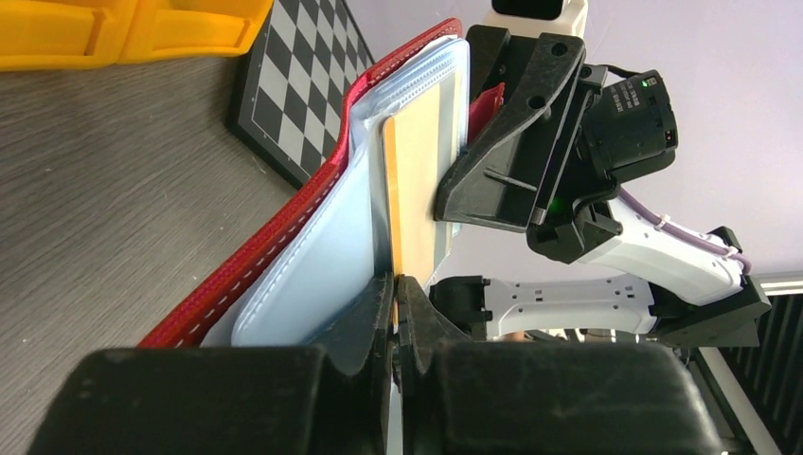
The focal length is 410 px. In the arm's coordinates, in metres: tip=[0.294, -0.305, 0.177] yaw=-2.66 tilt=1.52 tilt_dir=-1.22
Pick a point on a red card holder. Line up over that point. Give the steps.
Red card holder: at (182, 329)
Spot straight below the gripper: (78, 326)
Error right in the picture ≈ -0.072 m (measured in the arm's xy plane; from this camera angle, the point appears right of the landing spot)
Error up in the picture ≈ -0.040 m
Picture right, in the arm's axes = (cos(yaw), sin(yaw)) = (cos(-2.66), sin(-2.66)) = (-0.886, -0.463)
Picture up, in the arm's axes = (-sin(yaw), cos(yaw)) = (0.463, -0.886)
Move = error right * picture right + error up * picture up = -0.072 * (-0.886, -0.463) + (-0.040) * (0.463, -0.886) = (0.045, 0.069) m
Goal = tip + move = (0.294, -0.305) + (0.045, 0.069) = (0.339, -0.236) m
Distance to move = sqrt(0.045^2 + 0.069^2) = 0.082 m
Lined up to begin with (within 0.02 m)? 0.082 >= 0.02, so no
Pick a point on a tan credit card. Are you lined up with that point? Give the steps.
Tan credit card: at (419, 132)
Spot straight below the gripper: (78, 326)
Error right in the picture ≈ -0.037 m (measured in the arm's xy plane; from this camera angle, the point appears right of the landing spot)
Error up in the picture ≈ 0.031 m
Picture right, in the arm's axes = (cos(yaw), sin(yaw)) = (cos(-2.66), sin(-2.66)) = (-0.886, -0.463)
Picture up, in the arm's axes = (-sin(yaw), cos(yaw)) = (0.463, -0.886)
Move = error right * picture right + error up * picture up = -0.037 * (-0.886, -0.463) + 0.031 * (0.463, -0.886) = (0.047, -0.010) m
Goal = tip + move = (0.294, -0.305) + (0.047, -0.010) = (0.341, -0.315) m
Distance to move = sqrt(0.047^2 + (-0.010)^2) = 0.048 m
Lined up (within 0.02 m)? 0.048 >= 0.02, so no
